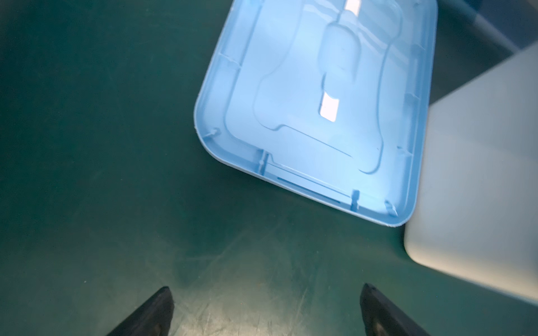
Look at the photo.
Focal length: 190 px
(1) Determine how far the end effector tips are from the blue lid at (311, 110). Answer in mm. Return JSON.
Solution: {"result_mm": 158}
